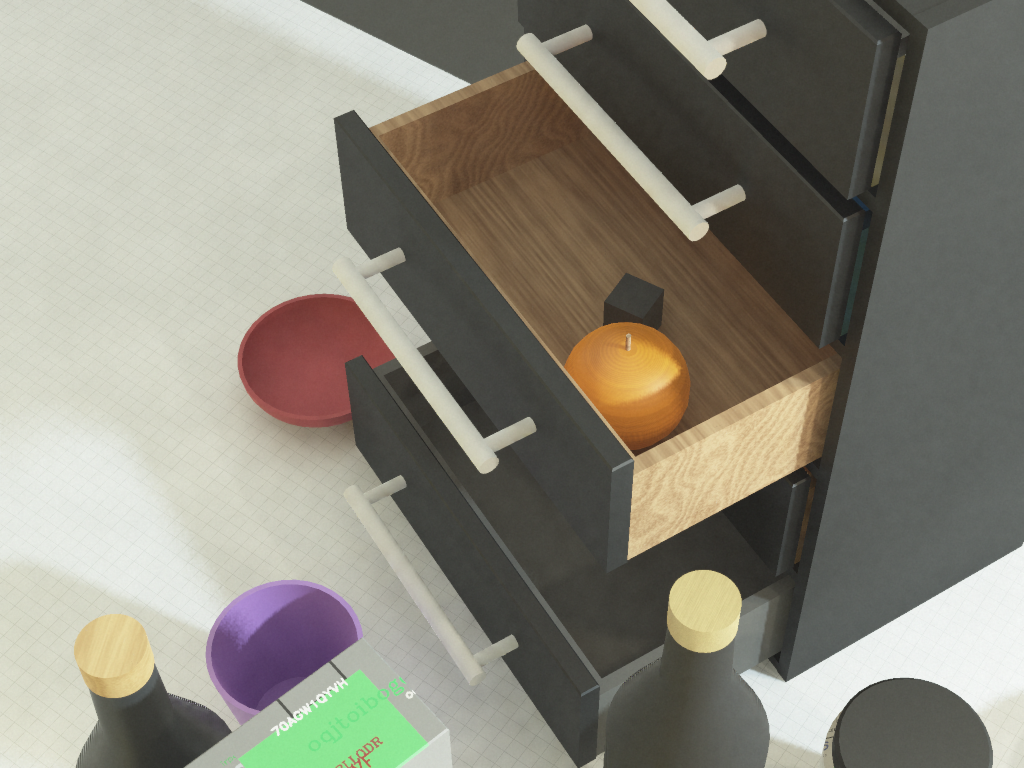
Input: How do the bowl at [307, 358] and the block at [634, 303] compare, which is closer to the camera?
Output: The block.
Input: From where this photo was taken, how far away is the surface at [832, 207], in centimeters? A rough figure will do.
Output: Approx. 77 centimeters.
Input: Need depth of the surface at [511, 496] from the camera. (in centimeters) A rough figure will do.
Output: Approx. 114 centimeters.
Input: Between the surface at [297, 653] and the surface at [34, 366], which is further from where the shot was taken?
Output: The surface at [34, 366].
Input: What's the depth to the surface at [435, 590], in centimeters? A rough figure will do.
Output: Approx. 112 centimeters.
Input: Estimate the camera's range to the surface at [445, 560]. (in centimeters) A rough figure will do.
Output: Approx. 109 centimeters.
Input: Estimate depth: the surface at [649, 640]. (in centimeters) A rough figure will do.
Output: Approx. 108 centimeters.
